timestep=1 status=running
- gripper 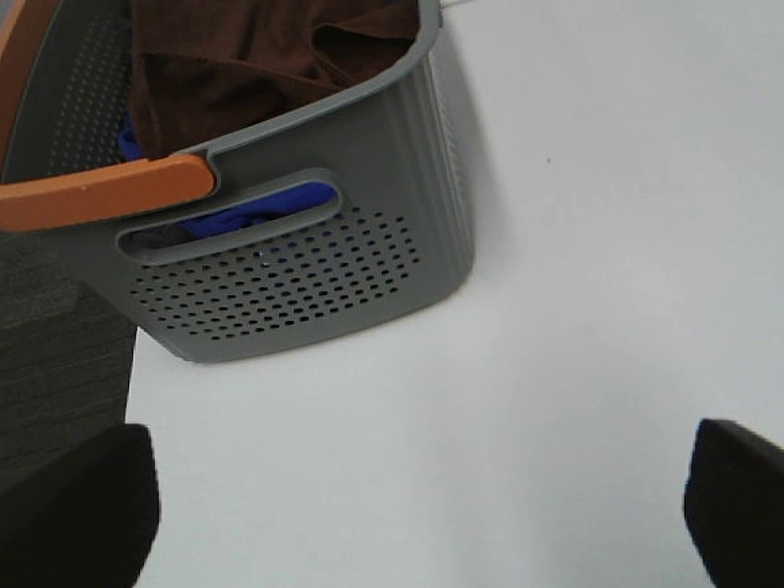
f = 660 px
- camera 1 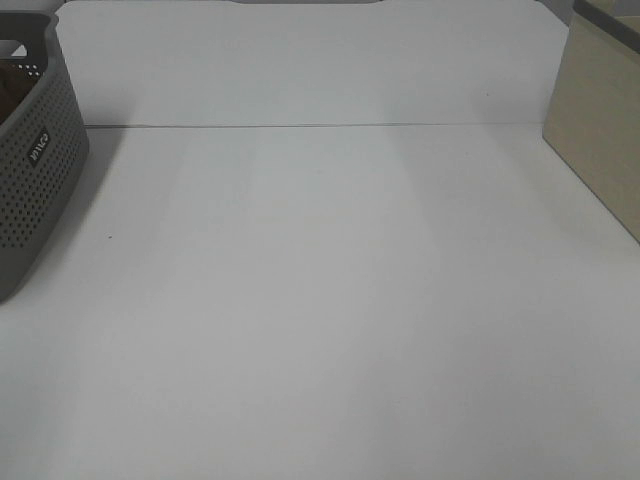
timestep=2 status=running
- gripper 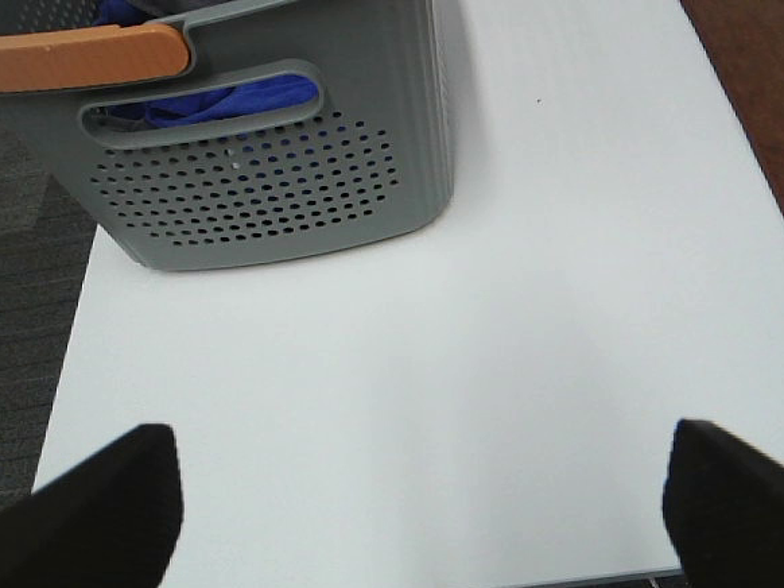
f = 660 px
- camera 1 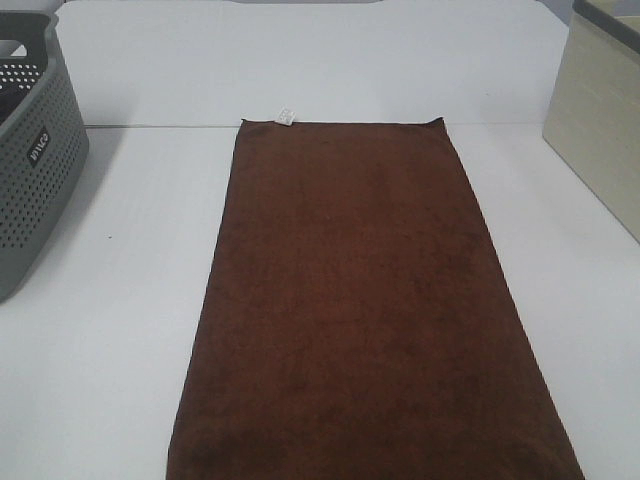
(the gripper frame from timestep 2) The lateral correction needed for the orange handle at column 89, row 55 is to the left.
